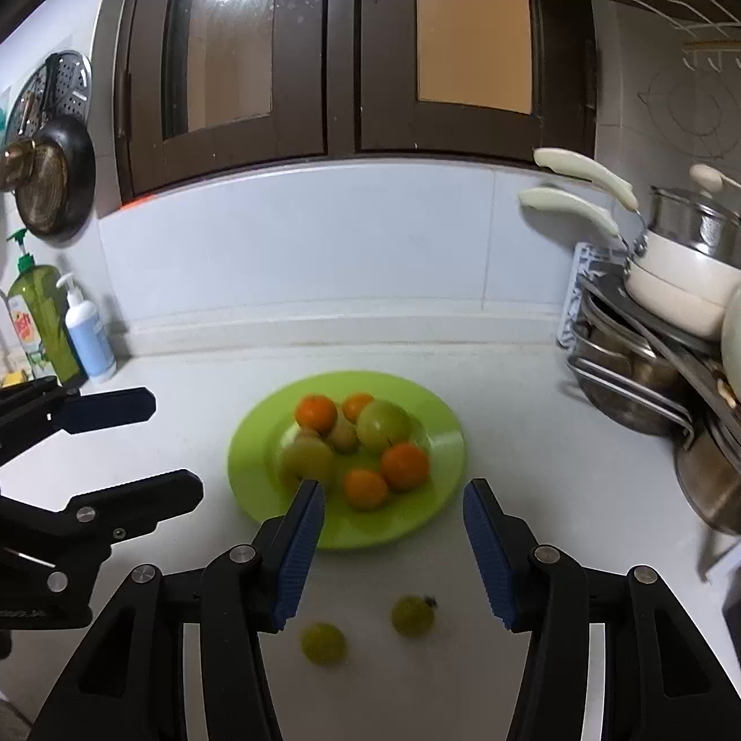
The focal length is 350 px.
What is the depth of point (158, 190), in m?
0.394
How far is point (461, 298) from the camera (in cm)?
47.7
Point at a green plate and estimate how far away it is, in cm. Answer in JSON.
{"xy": [257, 443], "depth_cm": 32.2}
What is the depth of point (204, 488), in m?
0.292
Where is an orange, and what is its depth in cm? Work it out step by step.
Pixel: (403, 464)
Endpoints: (382, 476), (427, 457)
Span in pixels = √((427 − 382)² + (476 − 457)²) = 49 px
Actual span ≈ 3.9 cm
Distance from the camera = focal length × actual span / span in pixels = 350 × 3.9 / 49 = 27.9 cm
